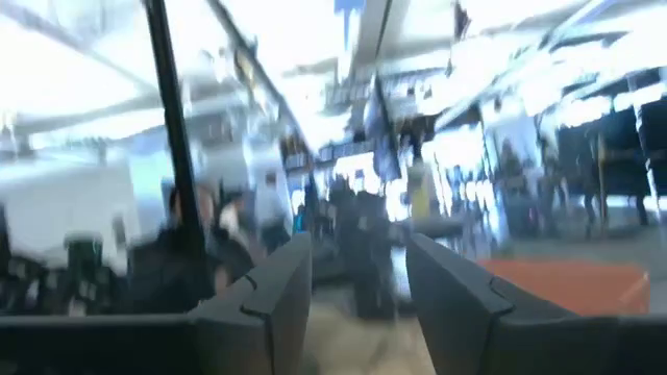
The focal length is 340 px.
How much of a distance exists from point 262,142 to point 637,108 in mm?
4444

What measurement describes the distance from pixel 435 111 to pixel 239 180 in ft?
9.105

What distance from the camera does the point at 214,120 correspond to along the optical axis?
4211 mm

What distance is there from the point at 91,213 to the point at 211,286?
4.391 meters

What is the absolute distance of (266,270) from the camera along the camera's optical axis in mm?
77

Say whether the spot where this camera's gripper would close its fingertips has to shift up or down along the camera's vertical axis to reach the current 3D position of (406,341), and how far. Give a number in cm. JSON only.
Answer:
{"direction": "down", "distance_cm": 27.2}

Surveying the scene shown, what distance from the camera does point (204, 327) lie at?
0.035m

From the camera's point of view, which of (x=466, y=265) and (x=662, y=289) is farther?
(x=662, y=289)

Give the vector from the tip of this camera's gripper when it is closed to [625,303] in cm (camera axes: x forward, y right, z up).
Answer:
(33.4, 37.9, -13.2)

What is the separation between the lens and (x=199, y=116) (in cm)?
415.9

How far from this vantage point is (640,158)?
12.533 feet

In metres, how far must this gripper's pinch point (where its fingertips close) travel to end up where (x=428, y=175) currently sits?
1.217

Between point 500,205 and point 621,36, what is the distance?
2.390 meters

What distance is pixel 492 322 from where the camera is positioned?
62mm

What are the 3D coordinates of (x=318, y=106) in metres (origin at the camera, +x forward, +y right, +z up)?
(4.492, -0.176, 1.105)

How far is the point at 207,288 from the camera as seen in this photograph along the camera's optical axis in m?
0.763

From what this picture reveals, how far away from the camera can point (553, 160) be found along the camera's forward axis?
4256 millimetres

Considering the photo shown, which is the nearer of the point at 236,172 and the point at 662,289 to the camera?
the point at 662,289

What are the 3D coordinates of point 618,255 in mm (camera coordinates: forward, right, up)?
(3203, 2745, -628)

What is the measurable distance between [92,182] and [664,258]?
6.101 metres

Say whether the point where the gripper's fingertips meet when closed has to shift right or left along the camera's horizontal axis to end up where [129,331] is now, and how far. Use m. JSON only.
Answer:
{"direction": "left", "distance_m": 0.031}

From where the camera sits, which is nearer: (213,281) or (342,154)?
(213,281)

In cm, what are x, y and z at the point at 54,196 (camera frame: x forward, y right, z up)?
(410.2, -339.1, -7.7)

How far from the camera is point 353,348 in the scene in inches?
23.61

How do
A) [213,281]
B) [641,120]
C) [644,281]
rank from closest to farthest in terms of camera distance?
[644,281] < [213,281] < [641,120]

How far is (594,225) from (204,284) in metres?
4.742

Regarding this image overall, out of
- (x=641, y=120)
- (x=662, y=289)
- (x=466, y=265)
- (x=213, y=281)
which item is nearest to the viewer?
(x=466, y=265)
